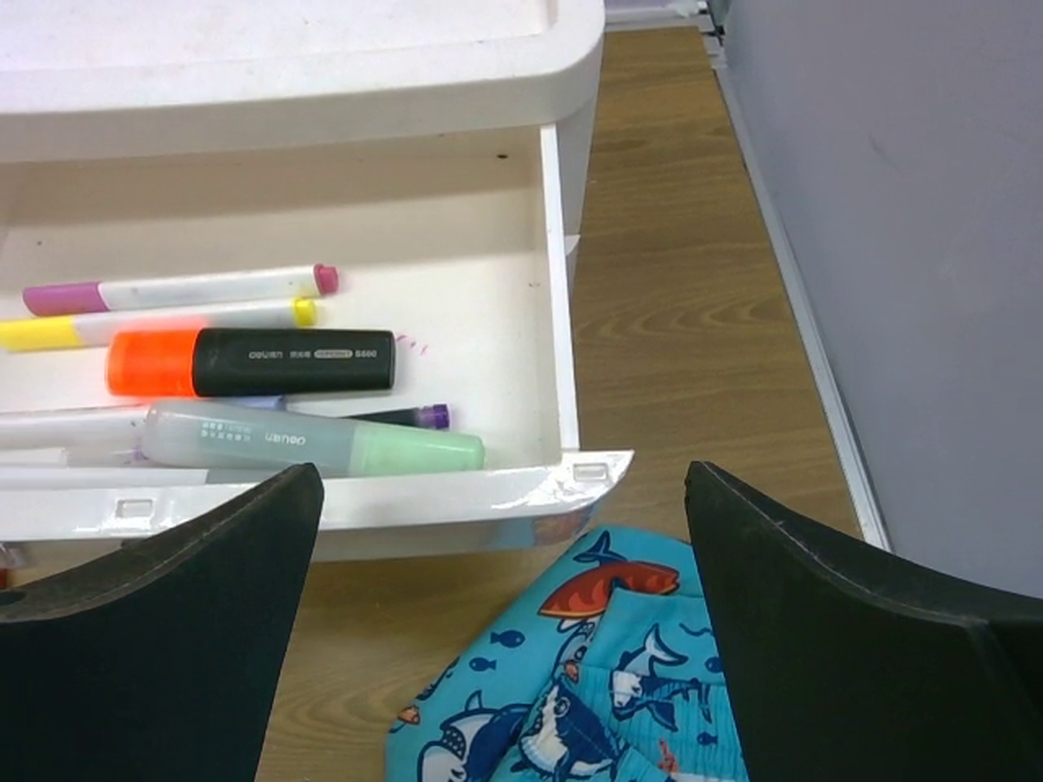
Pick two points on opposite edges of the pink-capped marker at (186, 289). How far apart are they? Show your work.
Real size: about 12.3 cm
Endpoints: (25, 301), (337, 279)
Size in pixels = sqrt((337 - 25)^2 + (301 - 279)^2) = 313 px
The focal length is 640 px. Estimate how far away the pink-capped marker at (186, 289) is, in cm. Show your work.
Depth = focal length * real size / size in pixels = 640 * 12.3 / 313 = 25.2 cm
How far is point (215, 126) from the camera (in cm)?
19.7
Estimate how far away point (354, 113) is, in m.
0.20
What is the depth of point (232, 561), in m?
0.10
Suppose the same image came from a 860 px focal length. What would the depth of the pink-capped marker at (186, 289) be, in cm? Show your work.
Depth = focal length * real size / size in pixels = 860 * 12.3 / 313 = 33.8 cm
